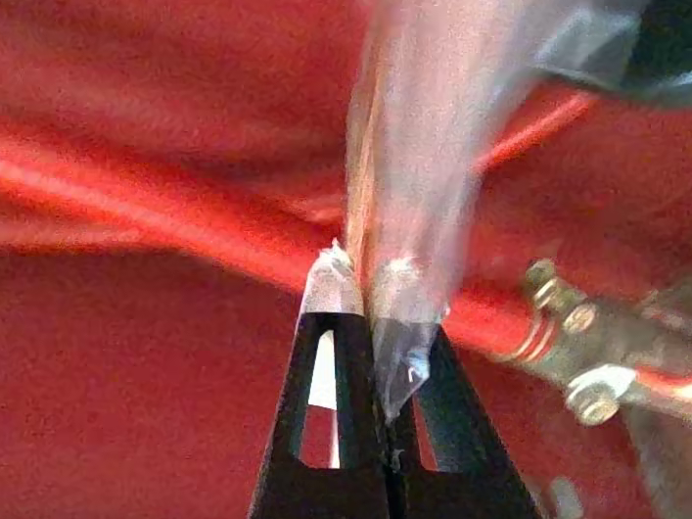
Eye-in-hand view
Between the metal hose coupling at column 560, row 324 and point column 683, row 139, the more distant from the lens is point column 683, row 139.
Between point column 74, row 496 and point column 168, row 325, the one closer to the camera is point column 74, row 496.
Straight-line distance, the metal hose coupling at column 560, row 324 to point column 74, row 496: 167 millimetres.
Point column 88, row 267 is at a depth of 240 millimetres.
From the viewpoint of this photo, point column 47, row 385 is 210 millimetres away.
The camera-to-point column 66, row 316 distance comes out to 226 millimetres.
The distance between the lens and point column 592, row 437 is 343 millimetres.
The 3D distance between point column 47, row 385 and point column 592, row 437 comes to 273 millimetres.
